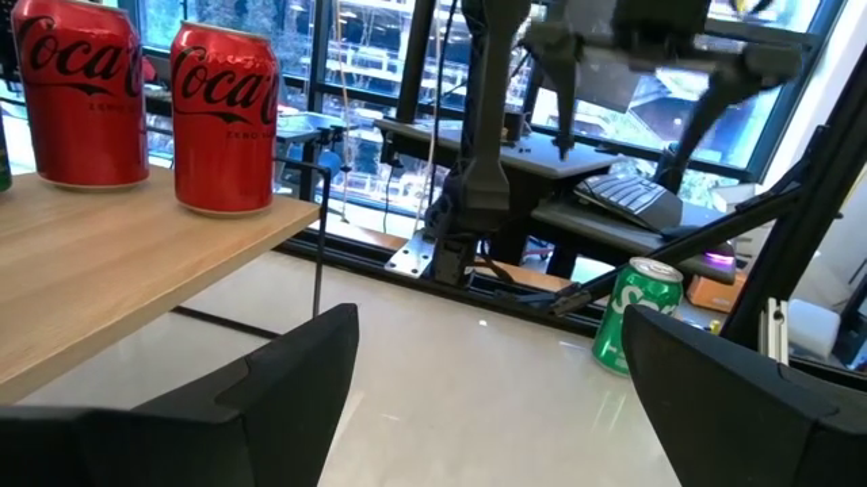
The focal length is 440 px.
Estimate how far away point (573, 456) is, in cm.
36.2
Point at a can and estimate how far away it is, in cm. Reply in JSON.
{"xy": [224, 61], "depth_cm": 26.2}
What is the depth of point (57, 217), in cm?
25.6
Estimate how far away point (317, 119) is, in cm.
230.7
